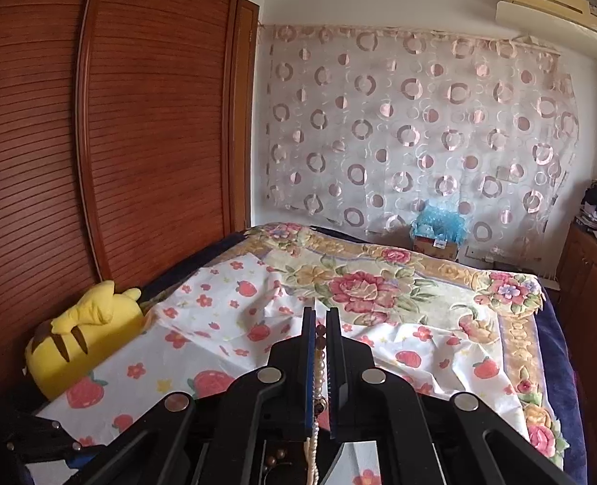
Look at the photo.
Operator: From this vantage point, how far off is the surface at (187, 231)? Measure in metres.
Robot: 1.208 metres from the camera.
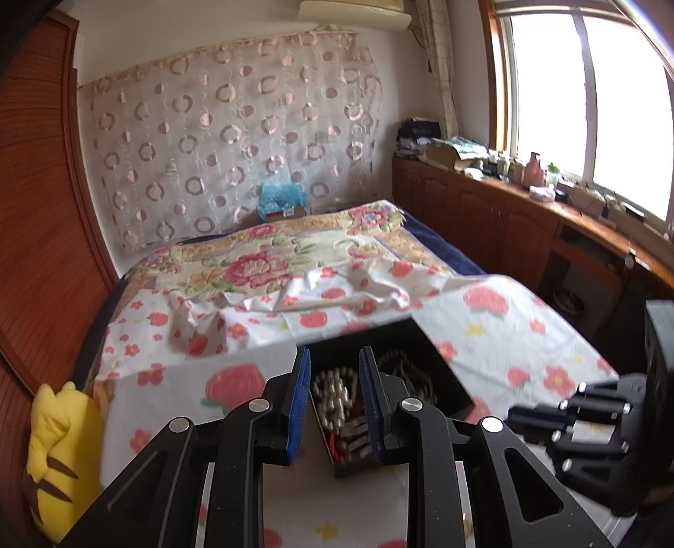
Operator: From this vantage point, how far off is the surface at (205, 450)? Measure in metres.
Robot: 0.053 metres from the camera.
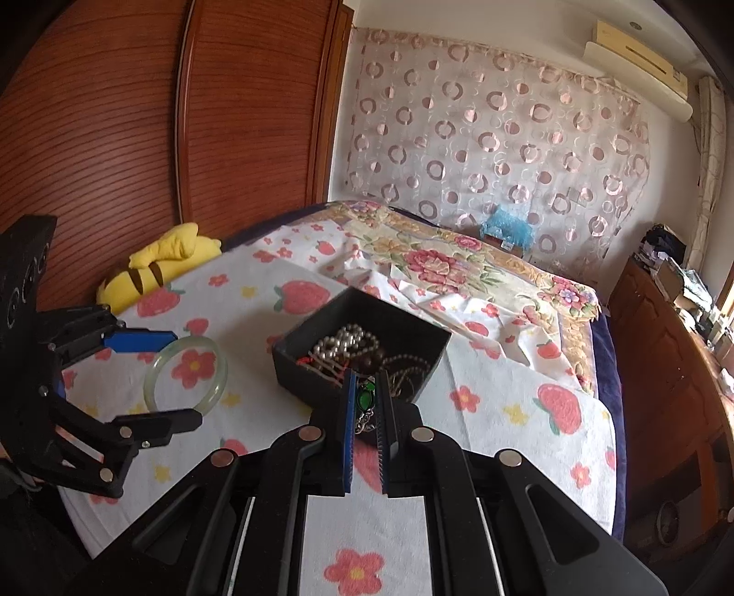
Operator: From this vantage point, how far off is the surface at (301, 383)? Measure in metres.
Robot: 0.240 metres from the camera.
